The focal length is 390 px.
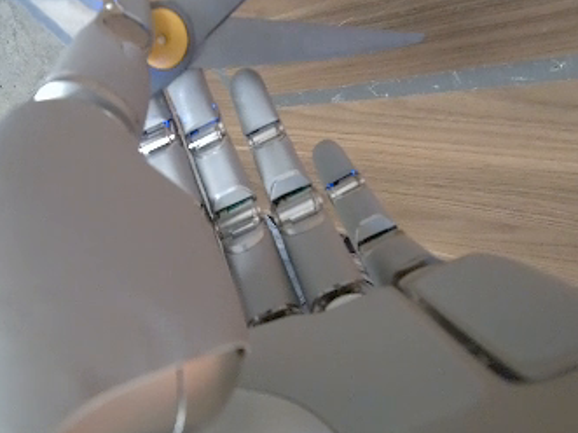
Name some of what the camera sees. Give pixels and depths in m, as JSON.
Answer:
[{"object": "grey scissors", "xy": [168, 41], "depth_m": 0.121}]

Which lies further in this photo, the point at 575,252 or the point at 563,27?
the point at 575,252

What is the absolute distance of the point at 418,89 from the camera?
0.366 metres

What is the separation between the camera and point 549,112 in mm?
327

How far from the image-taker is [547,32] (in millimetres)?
285

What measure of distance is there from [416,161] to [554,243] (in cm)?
13.9

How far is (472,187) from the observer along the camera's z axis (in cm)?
42.5

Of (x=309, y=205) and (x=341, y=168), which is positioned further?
(x=341, y=168)

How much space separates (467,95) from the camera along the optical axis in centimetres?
34.7

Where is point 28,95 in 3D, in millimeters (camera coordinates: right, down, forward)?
(-388, -168, 514)

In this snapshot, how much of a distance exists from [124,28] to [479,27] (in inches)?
10.91

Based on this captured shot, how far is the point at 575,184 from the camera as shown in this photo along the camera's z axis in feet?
1.196

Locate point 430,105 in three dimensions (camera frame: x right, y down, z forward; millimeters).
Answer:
(118, -89, 373)

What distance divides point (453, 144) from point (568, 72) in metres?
0.105

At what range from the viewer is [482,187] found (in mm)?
419

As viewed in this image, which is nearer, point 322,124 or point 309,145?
point 322,124

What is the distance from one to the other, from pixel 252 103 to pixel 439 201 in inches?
14.42

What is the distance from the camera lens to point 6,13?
0.478 m
